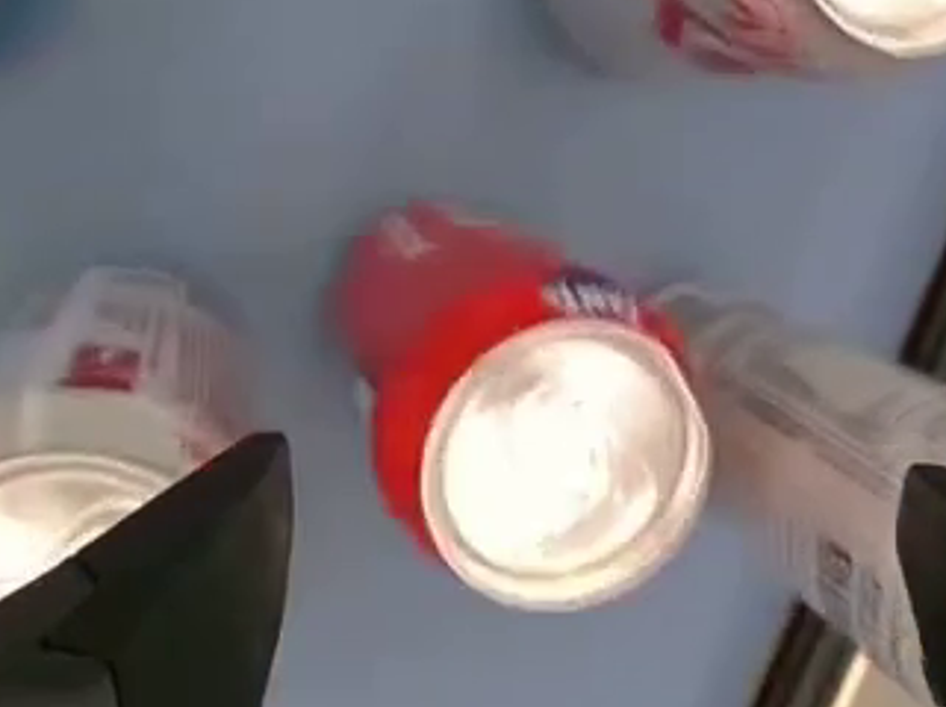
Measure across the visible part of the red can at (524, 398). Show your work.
True span ≈ 4.9 cm
Edge pixels: (372, 436), (681, 359)
Apparent span = √((681 − 372)² + (436 − 359)²) = 318 px
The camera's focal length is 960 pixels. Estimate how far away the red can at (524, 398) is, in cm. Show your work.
Depth = focal length × true span / apparent span = 960 × 4.9 / 318 = 14.8 cm
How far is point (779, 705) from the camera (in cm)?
33.7
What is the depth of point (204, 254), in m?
0.241
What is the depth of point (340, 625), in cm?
27.4
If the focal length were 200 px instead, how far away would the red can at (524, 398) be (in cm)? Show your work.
Depth = focal length × true span / apparent span = 200 × 4.9 / 318 = 3.1 cm
